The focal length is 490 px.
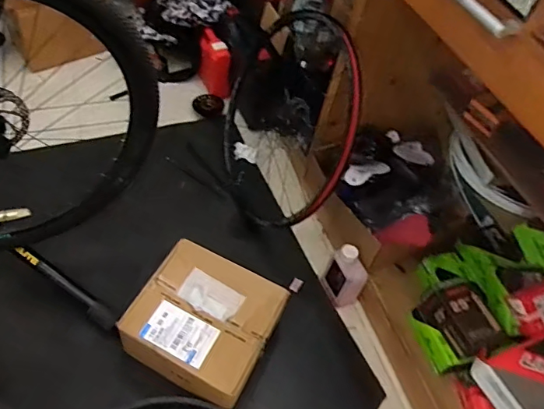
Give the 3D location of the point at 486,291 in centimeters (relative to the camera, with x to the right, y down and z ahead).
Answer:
(43.2, 18.3, 110.4)

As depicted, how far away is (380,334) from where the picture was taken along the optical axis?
1.208 m

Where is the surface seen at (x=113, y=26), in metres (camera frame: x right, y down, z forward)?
(-0.284, -0.318, 0.839)

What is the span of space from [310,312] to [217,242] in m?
0.402

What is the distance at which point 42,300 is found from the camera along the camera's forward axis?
105.4 centimetres

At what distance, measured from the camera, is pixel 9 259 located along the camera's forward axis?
3.421 ft

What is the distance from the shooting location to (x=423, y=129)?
4.413 ft

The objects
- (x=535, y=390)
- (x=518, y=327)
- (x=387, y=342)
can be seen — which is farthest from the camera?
(x=387, y=342)

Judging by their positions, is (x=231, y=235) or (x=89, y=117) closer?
(x=89, y=117)

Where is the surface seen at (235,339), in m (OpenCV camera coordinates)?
(-0.081, 0.283, 1.019)

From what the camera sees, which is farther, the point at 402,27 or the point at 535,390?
the point at 402,27

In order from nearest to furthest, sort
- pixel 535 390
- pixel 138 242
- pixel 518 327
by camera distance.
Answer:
pixel 535 390, pixel 518 327, pixel 138 242

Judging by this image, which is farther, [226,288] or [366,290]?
[366,290]

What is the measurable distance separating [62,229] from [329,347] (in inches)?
27.37

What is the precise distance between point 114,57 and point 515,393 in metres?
0.946

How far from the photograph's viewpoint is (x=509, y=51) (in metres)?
0.736

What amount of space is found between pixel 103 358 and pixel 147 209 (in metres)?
0.463

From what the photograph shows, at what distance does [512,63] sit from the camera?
28.89 inches

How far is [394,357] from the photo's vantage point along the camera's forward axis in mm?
1186

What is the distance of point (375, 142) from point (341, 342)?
49.6 cm

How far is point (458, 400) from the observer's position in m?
1.055

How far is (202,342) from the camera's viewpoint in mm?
1001

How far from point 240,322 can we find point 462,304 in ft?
1.447
